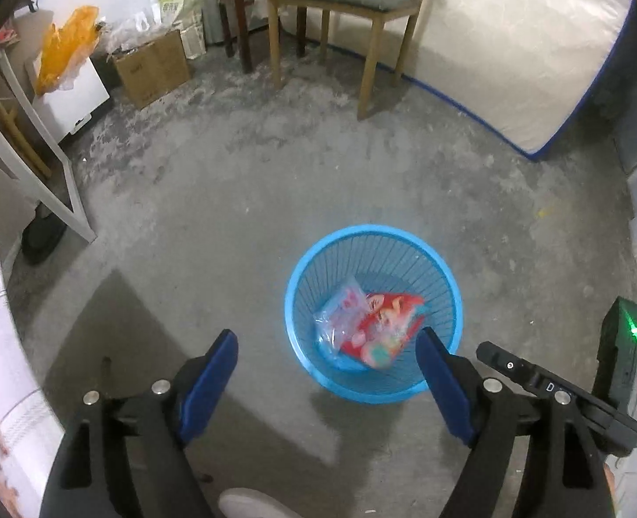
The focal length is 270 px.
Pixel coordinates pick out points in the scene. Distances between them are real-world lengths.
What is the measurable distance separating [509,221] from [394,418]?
2.127ft

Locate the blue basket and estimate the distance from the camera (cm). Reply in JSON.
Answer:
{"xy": [302, 273], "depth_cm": 37.3}

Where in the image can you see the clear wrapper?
(338, 315)

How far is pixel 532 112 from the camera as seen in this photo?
655mm

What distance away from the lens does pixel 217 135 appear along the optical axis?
760mm

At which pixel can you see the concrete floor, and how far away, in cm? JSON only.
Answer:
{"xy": [195, 194], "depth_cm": 66.9}

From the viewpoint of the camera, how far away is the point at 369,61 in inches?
23.41

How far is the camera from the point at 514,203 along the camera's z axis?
2.295 feet

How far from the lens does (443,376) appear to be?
0.09 metres

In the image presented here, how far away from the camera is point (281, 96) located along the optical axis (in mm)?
844

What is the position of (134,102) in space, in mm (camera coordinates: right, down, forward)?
(-807, -683, 823)

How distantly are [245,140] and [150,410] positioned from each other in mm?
816

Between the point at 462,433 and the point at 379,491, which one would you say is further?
the point at 379,491

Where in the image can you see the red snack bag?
(388, 319)

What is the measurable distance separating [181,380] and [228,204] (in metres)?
0.63

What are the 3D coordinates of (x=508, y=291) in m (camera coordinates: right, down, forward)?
(0.501, 0.084, 0.584)

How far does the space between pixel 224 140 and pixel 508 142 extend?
1069mm

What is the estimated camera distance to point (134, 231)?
622 millimetres

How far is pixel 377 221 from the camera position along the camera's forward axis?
2.125 ft

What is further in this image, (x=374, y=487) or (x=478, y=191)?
(x=478, y=191)

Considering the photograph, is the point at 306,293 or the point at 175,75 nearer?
the point at 306,293
